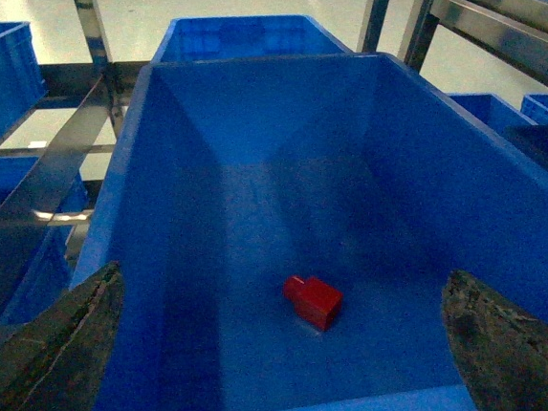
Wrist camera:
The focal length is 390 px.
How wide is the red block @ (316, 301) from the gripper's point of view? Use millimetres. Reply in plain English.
Width-wise, the red block @ (316, 301) comes in at 59mm.
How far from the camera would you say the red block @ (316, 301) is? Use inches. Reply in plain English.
The camera is separated from the red block @ (316, 301) by 14.7in.
